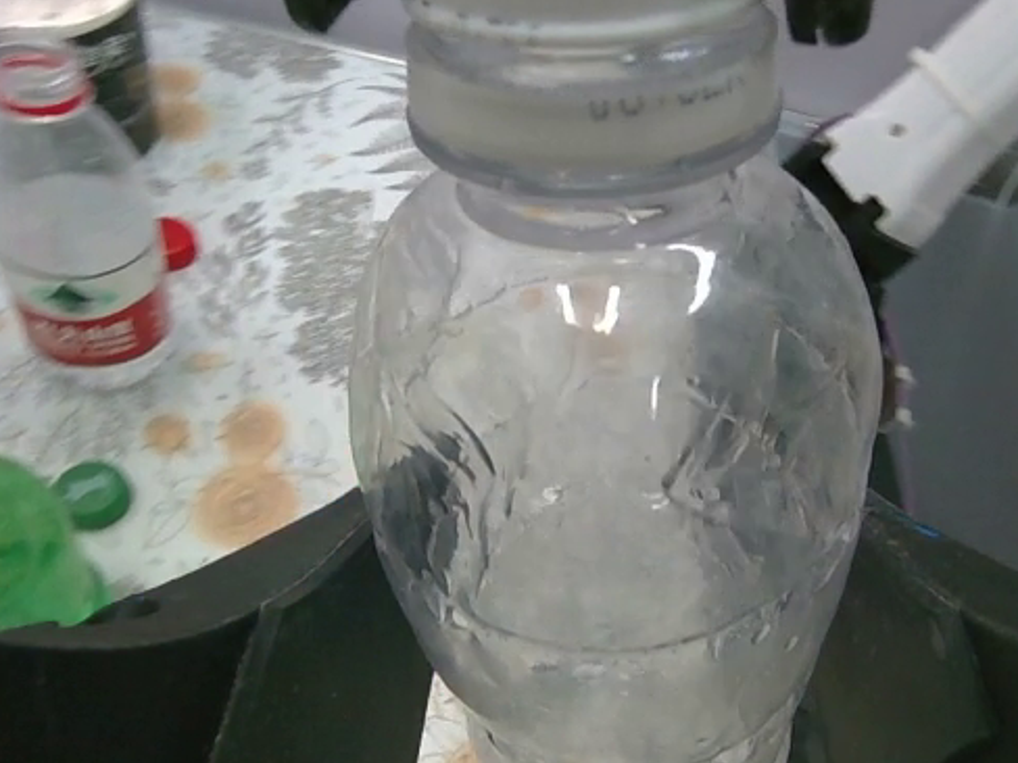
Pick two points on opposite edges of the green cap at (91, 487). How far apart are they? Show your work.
True size ~ 3.0 cm
Endpoints: (79, 465), (112, 523)
Apparent size = sqrt((112 - 79)**2 + (523 - 465)**2) = 67 px
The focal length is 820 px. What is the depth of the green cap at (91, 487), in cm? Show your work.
Depth = focal length * true size / apparent size = 820 * 3.0 / 67 = 36.7 cm
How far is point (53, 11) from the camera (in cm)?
40.1
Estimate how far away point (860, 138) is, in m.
0.406
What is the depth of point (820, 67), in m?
0.702
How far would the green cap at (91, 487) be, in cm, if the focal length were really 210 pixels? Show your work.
Depth = focal length * true size / apparent size = 210 * 3.0 / 67 = 9.4 cm
